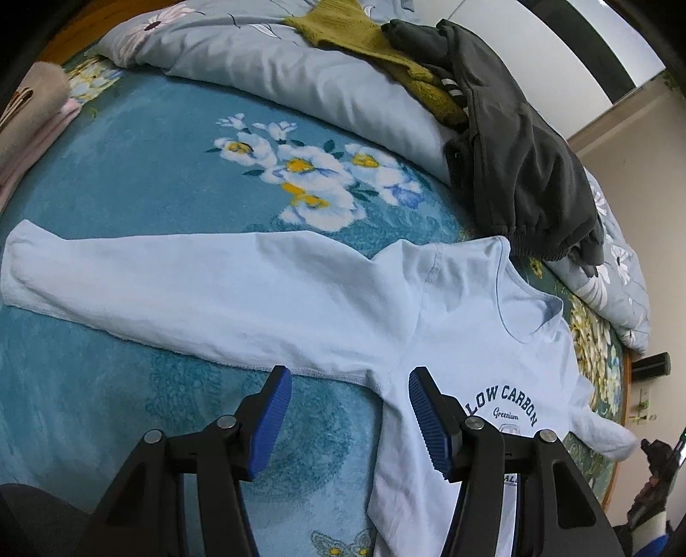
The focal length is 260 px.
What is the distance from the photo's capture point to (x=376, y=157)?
0.884 feet

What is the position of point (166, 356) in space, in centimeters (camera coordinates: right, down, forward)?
(-12.3, 3.9, 14.7)

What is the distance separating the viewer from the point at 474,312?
240 millimetres

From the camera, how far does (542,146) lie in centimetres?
20.9

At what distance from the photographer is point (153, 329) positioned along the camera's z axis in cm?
14.1

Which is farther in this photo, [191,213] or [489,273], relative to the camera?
[489,273]

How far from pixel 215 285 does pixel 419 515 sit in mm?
238

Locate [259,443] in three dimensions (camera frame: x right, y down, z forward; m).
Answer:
(-0.027, 0.045, 0.070)

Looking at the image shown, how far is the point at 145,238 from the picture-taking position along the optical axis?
16.0 cm

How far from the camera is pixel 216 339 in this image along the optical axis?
154mm

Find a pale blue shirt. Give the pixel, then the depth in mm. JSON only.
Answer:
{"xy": [450, 325], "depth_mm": 225}

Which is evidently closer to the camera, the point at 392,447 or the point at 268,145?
the point at 392,447

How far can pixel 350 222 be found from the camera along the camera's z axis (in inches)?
9.13

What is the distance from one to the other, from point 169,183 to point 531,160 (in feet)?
1.224

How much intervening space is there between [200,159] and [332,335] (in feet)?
0.674

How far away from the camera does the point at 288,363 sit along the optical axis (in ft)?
0.553

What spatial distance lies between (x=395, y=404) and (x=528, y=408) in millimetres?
195

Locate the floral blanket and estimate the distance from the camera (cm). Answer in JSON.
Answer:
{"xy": [142, 171], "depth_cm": 17.1}

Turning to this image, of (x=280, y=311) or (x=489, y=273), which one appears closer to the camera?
(x=280, y=311)
